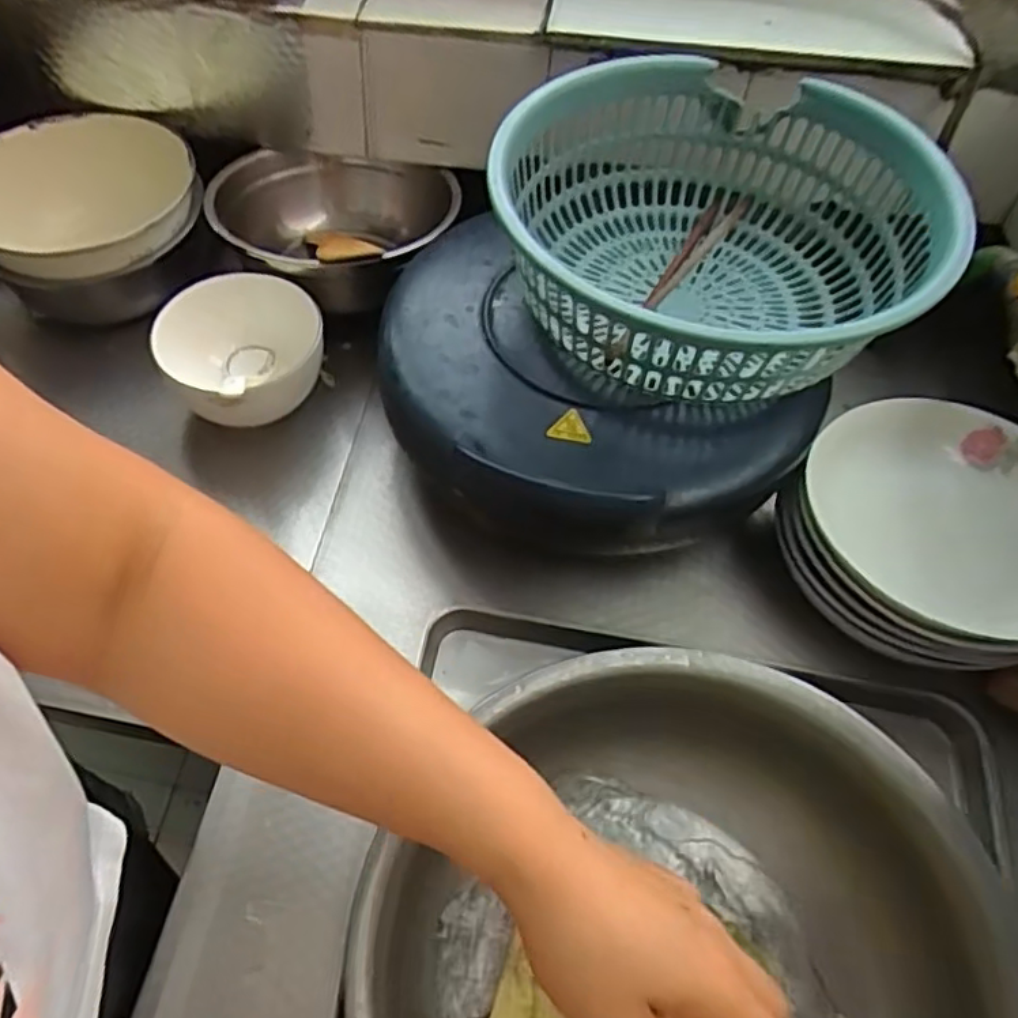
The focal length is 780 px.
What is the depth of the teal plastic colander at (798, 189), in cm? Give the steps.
Endpoints: (497, 221), (977, 221)
Physical size: about 32.0 cm
Size in pixels = 977 - 497 = 480 px
Depth = focal length * physical size / size in pixels = 780 * 32.0 / 480 = 52.0 cm
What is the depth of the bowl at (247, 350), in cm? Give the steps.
Endpoints: (149, 350), (324, 350)
Physical size: about 14.0 cm
Size in pixels = 324 - 149 = 175 px
Depth = focal length * physical size / size in pixels = 780 * 14.0 / 175 = 62.4 cm
